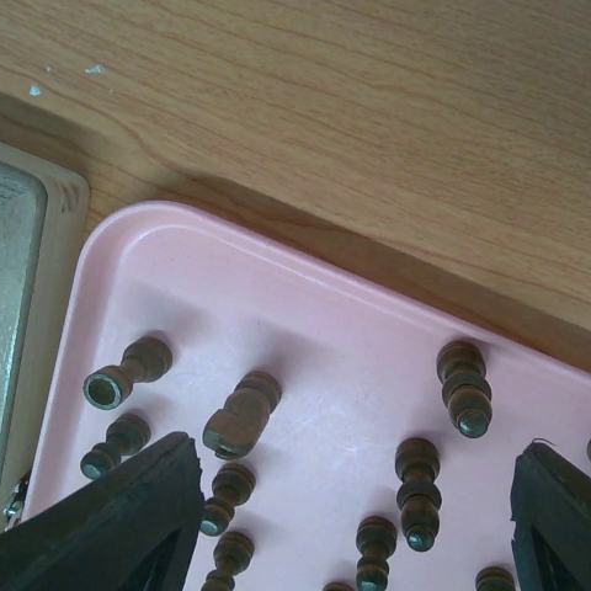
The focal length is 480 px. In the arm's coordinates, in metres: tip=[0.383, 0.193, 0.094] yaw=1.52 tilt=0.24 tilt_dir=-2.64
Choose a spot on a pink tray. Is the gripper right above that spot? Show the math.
Pink tray: at (238, 302)
Where the gripper would land: (390, 337)
Offset right in the image ≈ -0.055 m
Offset up in the image ≈ 0.011 m
Image right, in the arm's axes = (cos(yaw), sin(yaw)) = (cos(1.52), sin(1.52)) = (0.051, 0.999)
Image up, in the arm's axes = (-sin(yaw), cos(yaw)) = (-0.999, 0.051)
Move = offset right × image right + offset up × image up = -0.055 × (0.051, 0.999) + 0.011 × (-0.999, 0.051) = (-0.014, -0.054) m
Target = tip + move = (0.383, 0.193) + (-0.014, -0.054) = (0.369, 0.139) m
Length of the move = √((-0.014)² + (-0.054)²) = 0.056 m
Lined up (within 0.02 m)? 0.056 ≥ 0.02, so no
